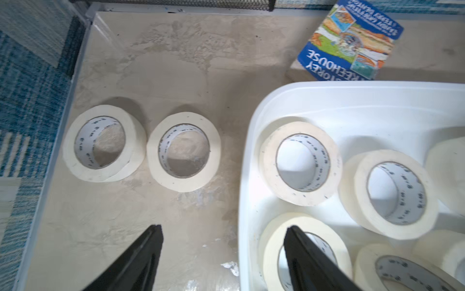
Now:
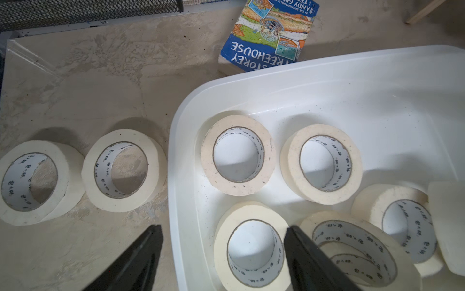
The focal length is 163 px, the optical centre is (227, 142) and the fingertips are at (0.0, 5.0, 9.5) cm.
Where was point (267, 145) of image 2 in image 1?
[333, 159]
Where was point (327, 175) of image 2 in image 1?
[389, 207]
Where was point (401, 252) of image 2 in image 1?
out of view
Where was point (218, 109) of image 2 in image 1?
[286, 113]
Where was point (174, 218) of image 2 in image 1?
[242, 211]
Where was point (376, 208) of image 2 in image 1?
[450, 257]
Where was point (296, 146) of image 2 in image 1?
[365, 168]
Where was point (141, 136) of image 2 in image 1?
[207, 123]
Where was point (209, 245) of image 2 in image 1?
[253, 247]
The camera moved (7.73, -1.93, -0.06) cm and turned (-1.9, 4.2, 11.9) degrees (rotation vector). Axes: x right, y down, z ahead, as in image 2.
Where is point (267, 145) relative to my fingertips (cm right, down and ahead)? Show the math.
In image 1: (333, 159)
Lens distortion: small
Corrected for the turn = (333, 159) rotated by (1.9, -4.2, -11.9) degrees = (317, 133)
Disparity in x = 317 - 267 = 50 px
Pixels from centre = 317 - 227 = 90 px
Depth = (focal length * move right - pixels from centre * move ahead) / disparity = (163 * 7.73 - 90 * (-0.06)) / 50 = (1259.99 - (-5.4)) / 50 = 1265.39 / 50 = 25.3 cm
Right of the camera = (x - centre x) * depth / focal length = (267 - 227) * 25.3 / 163 = 6.2 cm
Down from the camera = (y - centre y) * depth / focal length = (145 - 142) * 25.3 / 163 = 0.5 cm
From the fingertips = (right, down, depth) - fingertips = (6.2, 0.5, 25.3) - (0.0, 5.0, 9.5) = (6.2, -4.5, 15.8) cm
Is that point where the fingertips would close? no
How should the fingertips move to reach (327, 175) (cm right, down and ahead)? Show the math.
In image 1: (389, 207)
Lens distortion: small
Corrected for the turn = (389, 207) rotated by (1.9, -4.2, -11.9) degrees = (374, 166)
Disparity in x = 374 - 327 = 47 px
Pixels from centre = 374 - 227 = 147 px
Depth = (focal length * move right - pixels from centre * move ahead) / disparity = (163 * 7.73 - 147 * (-0.06)) / 47 = (1259.99 - (-8.82)) / 47 = 1268.81 / 47 = 27.0 cm
Right of the camera: about 16.6 cm
Down from the camera: about 5.3 cm
From the fingertips = (right, down, depth) - fingertips = (16.6, 5.3, 27.0) - (0.0, 5.0, 9.5) = (16.6, 0.3, 17.5) cm
Is that point where the fingertips would close? no
